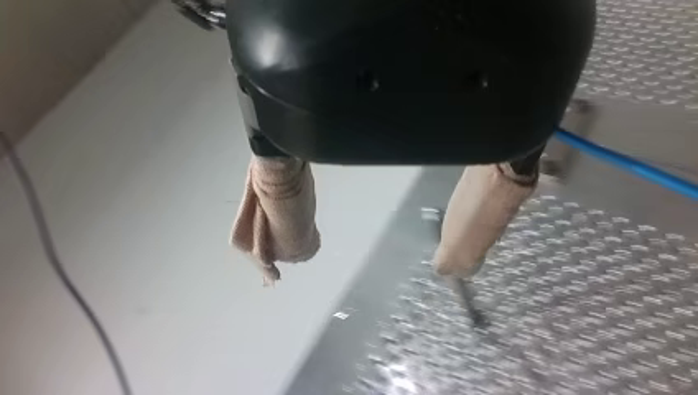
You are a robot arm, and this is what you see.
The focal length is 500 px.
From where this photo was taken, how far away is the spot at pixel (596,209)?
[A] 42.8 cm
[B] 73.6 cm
[A] 42.8 cm
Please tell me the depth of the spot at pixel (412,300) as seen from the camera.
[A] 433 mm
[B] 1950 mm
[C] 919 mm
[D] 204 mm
[A] 433 mm
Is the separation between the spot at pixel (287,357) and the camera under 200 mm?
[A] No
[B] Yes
[A] No
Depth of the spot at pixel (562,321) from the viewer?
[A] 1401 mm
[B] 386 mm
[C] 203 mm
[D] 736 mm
[B] 386 mm
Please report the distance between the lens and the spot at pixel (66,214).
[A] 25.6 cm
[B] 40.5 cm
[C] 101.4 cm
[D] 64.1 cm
[D] 64.1 cm
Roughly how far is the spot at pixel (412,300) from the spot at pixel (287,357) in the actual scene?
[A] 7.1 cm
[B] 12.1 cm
[B] 12.1 cm
